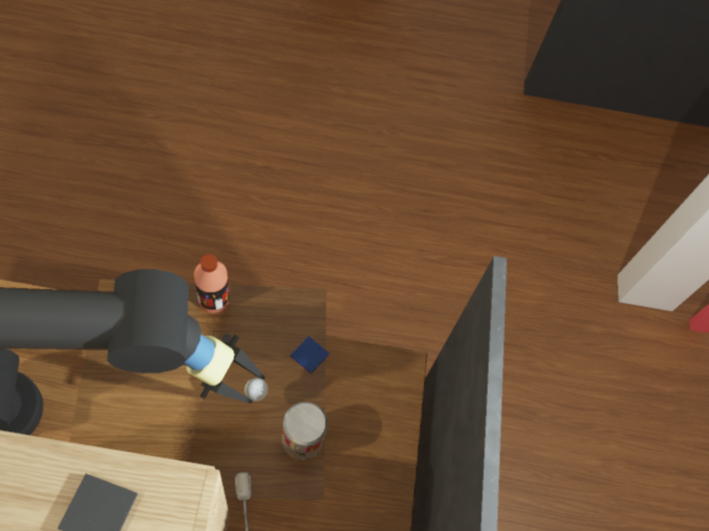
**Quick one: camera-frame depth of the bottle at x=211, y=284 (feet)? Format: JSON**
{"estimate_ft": 4.3}

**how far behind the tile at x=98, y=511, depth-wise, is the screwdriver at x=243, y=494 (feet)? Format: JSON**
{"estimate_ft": 1.1}

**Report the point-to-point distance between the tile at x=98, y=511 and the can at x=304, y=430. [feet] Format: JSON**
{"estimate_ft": 1.3}

